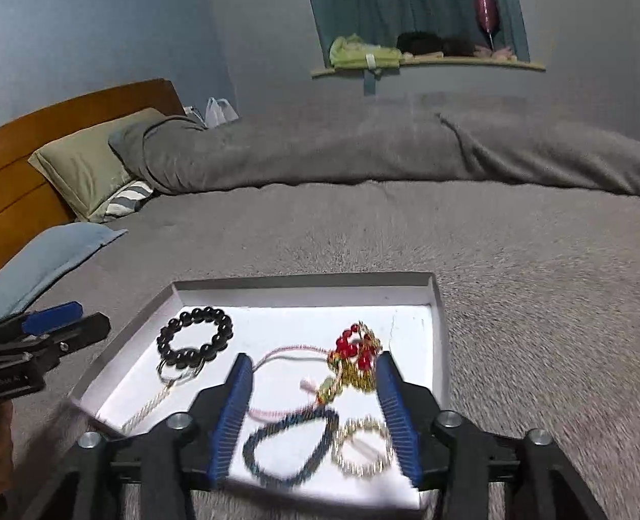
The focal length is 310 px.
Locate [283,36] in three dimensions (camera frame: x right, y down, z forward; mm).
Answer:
(-243, -1614, 1822)

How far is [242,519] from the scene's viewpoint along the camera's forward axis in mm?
131

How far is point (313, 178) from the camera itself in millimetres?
674

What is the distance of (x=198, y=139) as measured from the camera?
1009 millimetres

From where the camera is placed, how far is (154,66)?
1395 mm

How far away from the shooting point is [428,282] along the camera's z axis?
25.6 cm

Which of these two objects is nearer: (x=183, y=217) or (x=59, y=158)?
(x=183, y=217)

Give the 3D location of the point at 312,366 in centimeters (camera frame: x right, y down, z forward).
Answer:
(-0.6, 8.3, 23.6)

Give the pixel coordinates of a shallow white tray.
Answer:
(436, 337)

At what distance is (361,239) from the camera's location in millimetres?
411

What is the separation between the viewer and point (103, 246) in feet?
2.17

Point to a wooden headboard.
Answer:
(9, 170)

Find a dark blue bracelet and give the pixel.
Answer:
(289, 452)

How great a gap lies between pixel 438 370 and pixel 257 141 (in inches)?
31.33

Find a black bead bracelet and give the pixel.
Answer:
(195,333)

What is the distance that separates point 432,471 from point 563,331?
224 millimetres

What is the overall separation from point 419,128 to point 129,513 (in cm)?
73.4

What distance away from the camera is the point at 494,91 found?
1635mm

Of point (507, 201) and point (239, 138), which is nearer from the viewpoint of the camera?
point (507, 201)

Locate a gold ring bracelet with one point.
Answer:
[362, 448]

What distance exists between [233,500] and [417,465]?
147mm

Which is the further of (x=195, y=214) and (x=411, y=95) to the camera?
(x=411, y=95)
